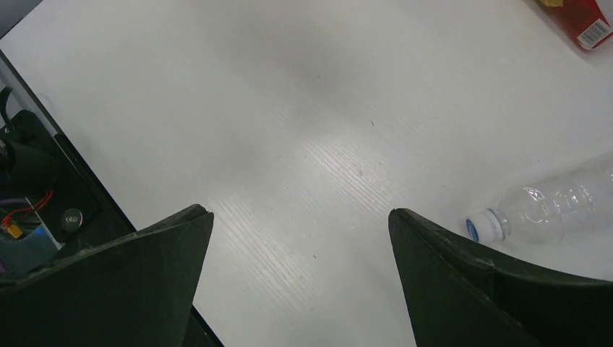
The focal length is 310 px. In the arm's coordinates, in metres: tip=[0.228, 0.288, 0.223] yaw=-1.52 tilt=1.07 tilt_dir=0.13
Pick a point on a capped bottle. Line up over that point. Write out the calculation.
Capped bottle: at (549, 210)
Where the gripper would land: (329, 224)
Offset right in the image ~ 0.202 m
Offset up in the image ~ 0.010 m
Image right, in the arm's axes = (cos(yaw), sin(yaw)) = (cos(-1.52), sin(-1.52)) = (0.051, -0.999)
Image up, in the arm's axes = (-sin(yaw), cos(yaw)) = (0.999, 0.051)
Move = offset right * image right + offset up * image up = 0.202 * (0.051, -0.999) + 0.010 * (0.999, 0.051) = (0.020, -0.201) m
Target = tip + move = (0.228, 0.288) + (0.020, -0.201) = (0.248, 0.087) m
Length of the move = sqrt(0.020**2 + (-0.201)**2) = 0.202 m
Lined up before the move (within 0.02 m)? 0.202 >= 0.02, so no
